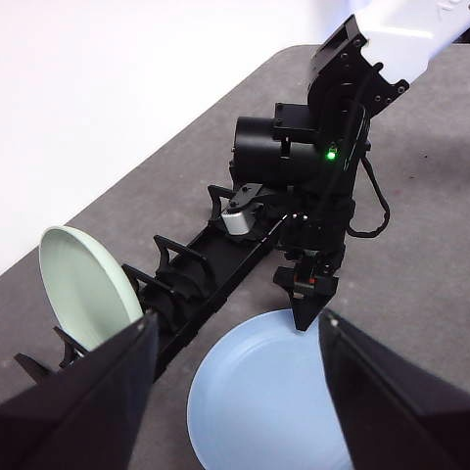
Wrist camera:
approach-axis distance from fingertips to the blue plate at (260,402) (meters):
0.256
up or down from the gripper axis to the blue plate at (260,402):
down
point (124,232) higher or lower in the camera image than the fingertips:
higher
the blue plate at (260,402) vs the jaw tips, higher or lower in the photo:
lower
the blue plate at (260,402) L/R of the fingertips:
right
